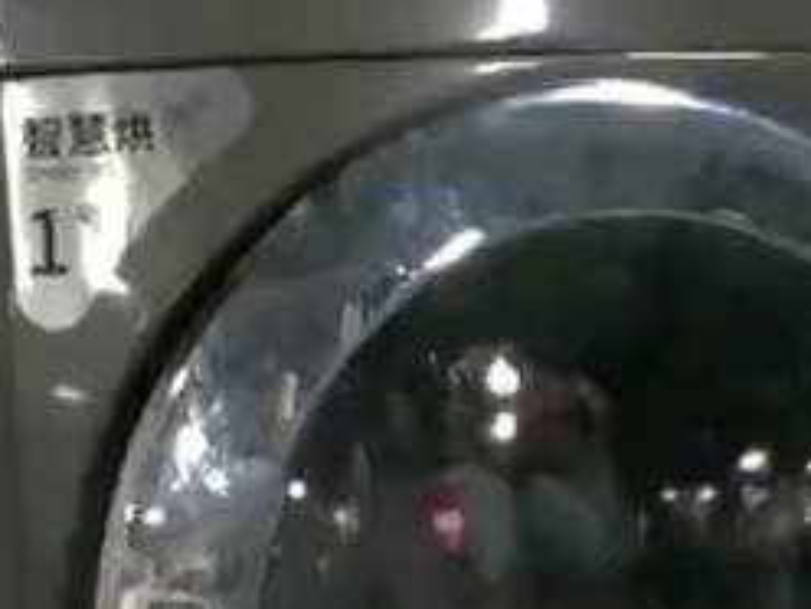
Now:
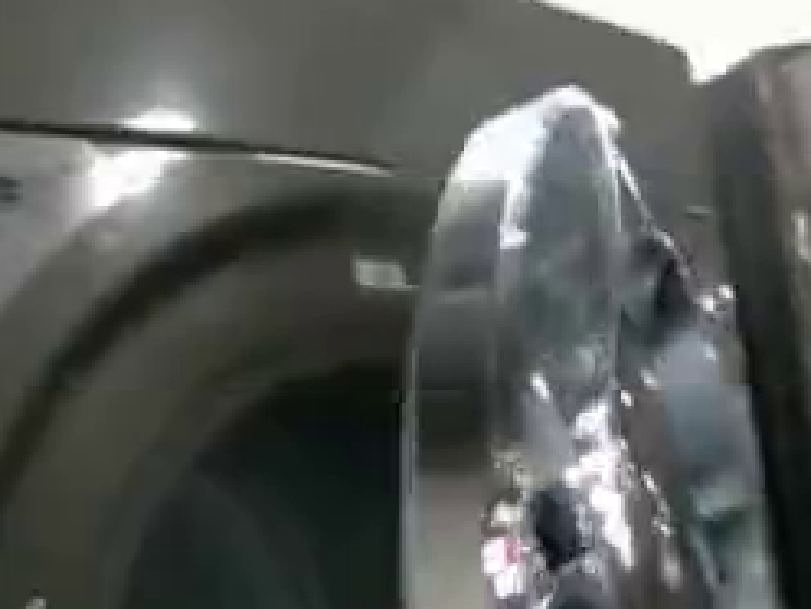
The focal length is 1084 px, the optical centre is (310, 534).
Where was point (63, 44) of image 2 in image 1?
out of view
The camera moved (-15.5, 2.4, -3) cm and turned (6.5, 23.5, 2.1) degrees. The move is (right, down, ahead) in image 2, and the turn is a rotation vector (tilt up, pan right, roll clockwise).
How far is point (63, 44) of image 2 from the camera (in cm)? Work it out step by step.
Same point in image 1: out of view, so can't triangulate
Depth by eye ≈ 51.7 cm
